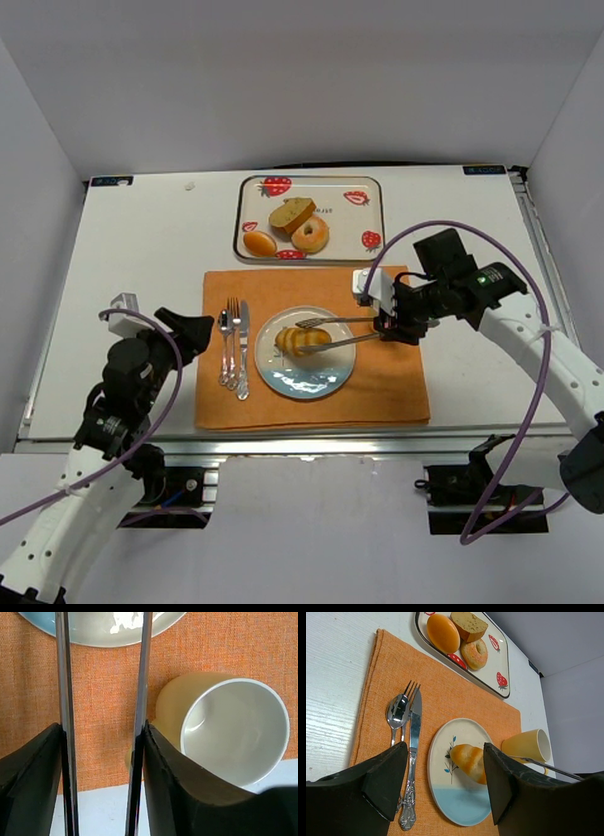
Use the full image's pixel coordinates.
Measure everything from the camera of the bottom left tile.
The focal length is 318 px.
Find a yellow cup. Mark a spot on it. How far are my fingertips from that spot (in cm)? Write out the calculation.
Where the fingertips would meet: pixel (102, 730), depth: about 14.9 cm
Yellow cup: pixel (233, 727), depth: about 27.0 cm
Forward = object depth - fingertip depth = 27.0 - 14.9 = 12.1 cm
Right of the fingertips: about 10.7 cm
Down from the fingertips: about 1.1 cm
Straight-line distance = sqrt(forward^2 + right^2 + down^2) = sqrt(12.1^2 + 10.7^2 + 1.1^2) = 16.2 cm
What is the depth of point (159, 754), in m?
0.10
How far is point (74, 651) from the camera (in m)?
0.29
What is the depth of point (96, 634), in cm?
28.2
